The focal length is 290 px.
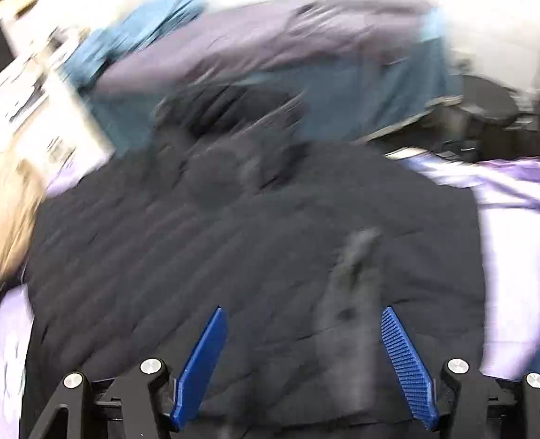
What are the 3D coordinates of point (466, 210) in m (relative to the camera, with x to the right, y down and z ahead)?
(0.203, -0.011, 0.249)

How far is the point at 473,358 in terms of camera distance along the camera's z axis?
0.168 metres

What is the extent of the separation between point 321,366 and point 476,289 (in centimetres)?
15.7

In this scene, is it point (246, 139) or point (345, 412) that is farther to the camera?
point (246, 139)

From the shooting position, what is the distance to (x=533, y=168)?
0.230m

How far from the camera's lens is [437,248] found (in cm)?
23.4

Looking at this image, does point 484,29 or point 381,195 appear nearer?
point 381,195

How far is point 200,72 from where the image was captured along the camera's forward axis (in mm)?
814

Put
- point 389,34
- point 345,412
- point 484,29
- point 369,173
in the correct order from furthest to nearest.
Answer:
point 484,29
point 389,34
point 369,173
point 345,412

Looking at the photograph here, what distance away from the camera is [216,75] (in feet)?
2.585

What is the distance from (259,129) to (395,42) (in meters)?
0.458

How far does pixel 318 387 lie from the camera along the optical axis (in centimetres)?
17.8

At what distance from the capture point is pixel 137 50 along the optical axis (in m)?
1.190

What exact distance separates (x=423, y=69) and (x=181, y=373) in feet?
2.670

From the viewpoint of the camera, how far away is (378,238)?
246 millimetres

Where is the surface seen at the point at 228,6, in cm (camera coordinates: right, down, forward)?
(-26.1, -117.7, 126.6)

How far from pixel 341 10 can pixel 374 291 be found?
0.696 meters

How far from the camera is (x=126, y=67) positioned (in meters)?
1.084

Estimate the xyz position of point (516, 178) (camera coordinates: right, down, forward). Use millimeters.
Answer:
(279, -51, 237)

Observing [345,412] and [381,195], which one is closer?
[345,412]

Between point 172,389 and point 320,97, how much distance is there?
0.743 m

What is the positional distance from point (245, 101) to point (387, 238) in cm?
26.7

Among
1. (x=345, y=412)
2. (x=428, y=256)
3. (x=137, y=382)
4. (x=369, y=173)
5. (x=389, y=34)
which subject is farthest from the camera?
(x=389, y=34)
